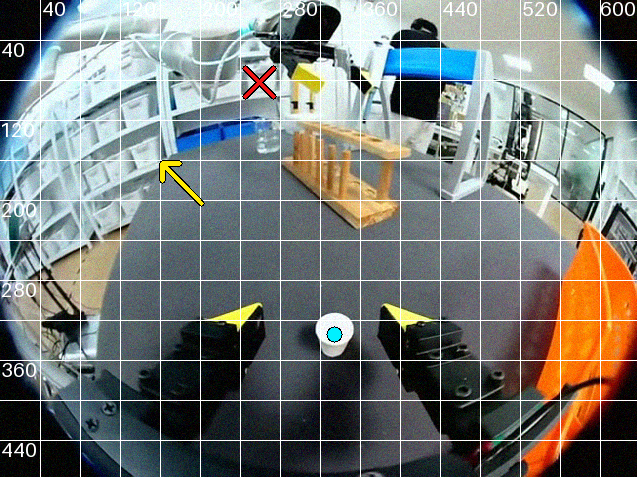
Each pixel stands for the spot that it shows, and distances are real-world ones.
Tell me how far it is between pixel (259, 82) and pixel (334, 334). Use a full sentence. A straight line from pixel (259, 82) to pixel (334, 334) would be 1970 mm long.
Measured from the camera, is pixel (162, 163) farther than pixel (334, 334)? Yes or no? yes
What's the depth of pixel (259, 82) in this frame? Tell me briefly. Pixel (259, 82) is at a depth of 1427 mm.
